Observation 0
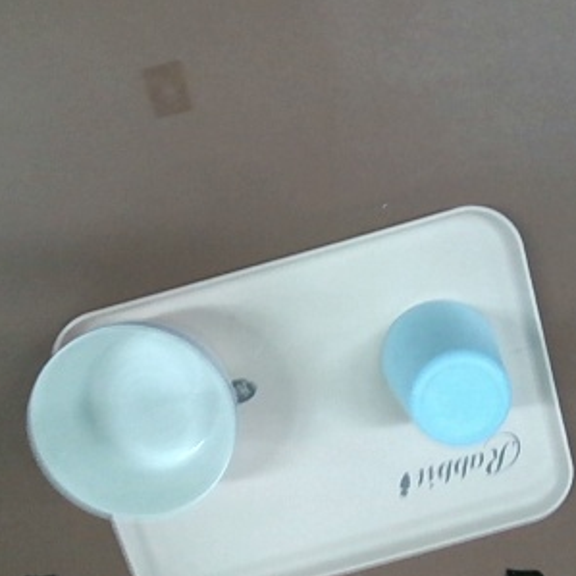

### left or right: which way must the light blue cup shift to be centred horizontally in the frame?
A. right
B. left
B. left

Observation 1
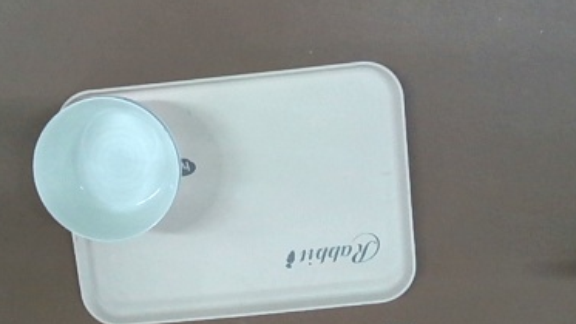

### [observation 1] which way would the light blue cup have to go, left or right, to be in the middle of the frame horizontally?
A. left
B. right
B. right

